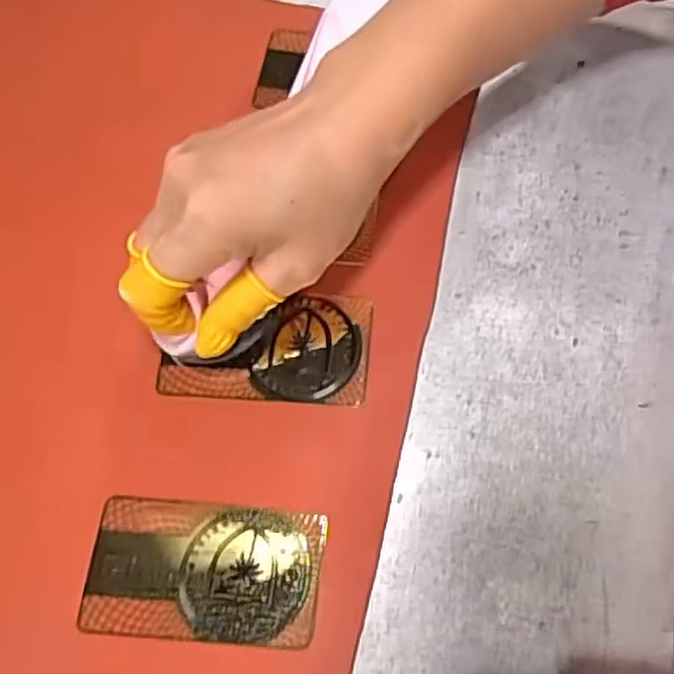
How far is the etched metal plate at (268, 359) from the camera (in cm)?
30.0
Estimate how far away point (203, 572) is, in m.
0.270
